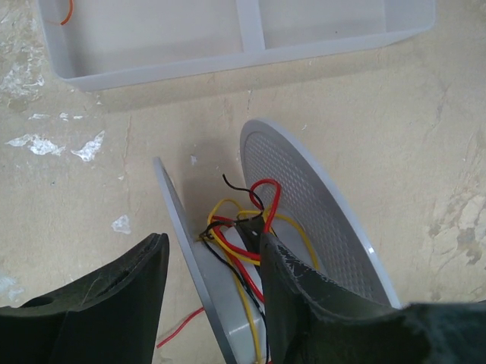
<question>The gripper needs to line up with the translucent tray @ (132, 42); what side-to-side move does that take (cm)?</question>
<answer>7.2 left</answer>
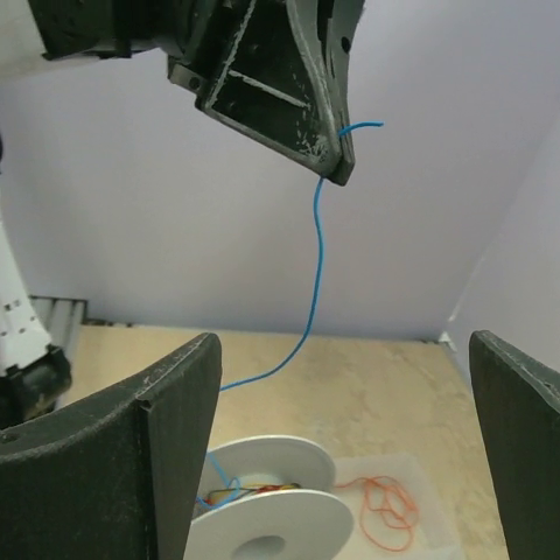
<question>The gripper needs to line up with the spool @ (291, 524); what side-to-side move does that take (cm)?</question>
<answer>5.5 left</answer>
